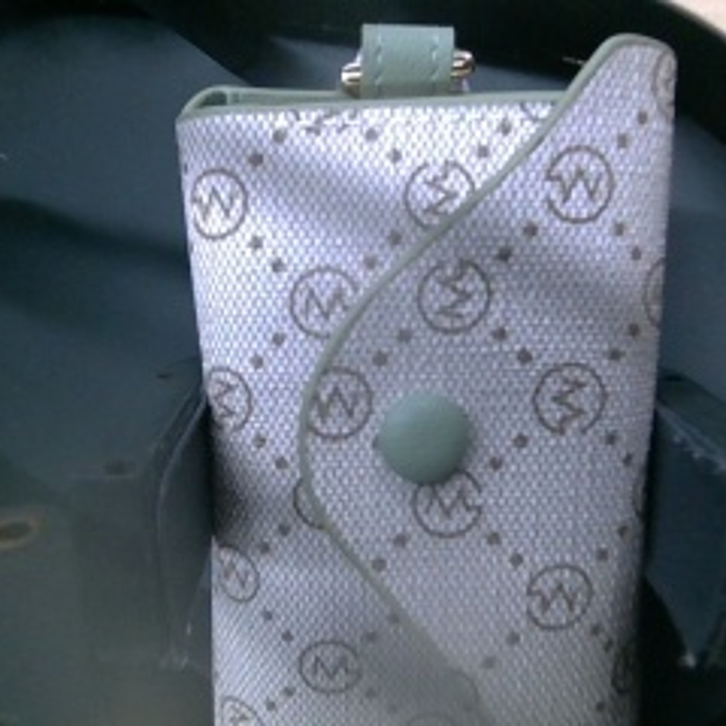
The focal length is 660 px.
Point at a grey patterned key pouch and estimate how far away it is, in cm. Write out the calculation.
Location: (428, 219)
Opposite edges: (207, 376), (654, 376)
Span in the image = 654 - 207 = 447 px
Actual span ~ 5.4 cm
Distance from the camera = focal length * actual span / span in the image = 660 * 5.4 / 447 = 8.0 cm
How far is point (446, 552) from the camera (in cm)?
7.9
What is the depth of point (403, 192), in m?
0.073
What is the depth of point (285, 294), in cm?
7.6
